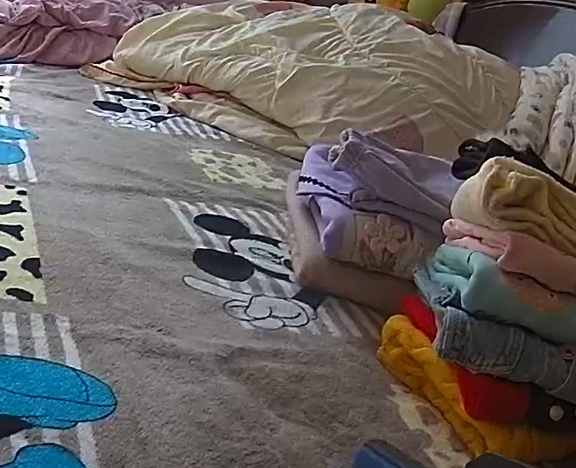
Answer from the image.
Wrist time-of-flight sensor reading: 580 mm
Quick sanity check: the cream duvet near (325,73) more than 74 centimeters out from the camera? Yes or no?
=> yes
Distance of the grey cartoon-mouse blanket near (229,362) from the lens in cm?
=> ~53.9 centimeters
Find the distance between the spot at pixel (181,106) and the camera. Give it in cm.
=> ~121.5 centimeters
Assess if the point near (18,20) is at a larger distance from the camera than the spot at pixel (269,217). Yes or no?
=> yes
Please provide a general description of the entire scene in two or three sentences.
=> The photograph shows a soft, greyish-brown blanket decorated with cartoon-mouse panels, spread across a broad surface that resembles a bed. Stacks of folded clothes in various colours rest on the right side. Rumpled bedding, including a pale cream quilted cover, lies towards the back.
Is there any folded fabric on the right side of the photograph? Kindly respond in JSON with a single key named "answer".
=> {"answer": "yes"}
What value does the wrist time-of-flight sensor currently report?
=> It reports 580 mm.
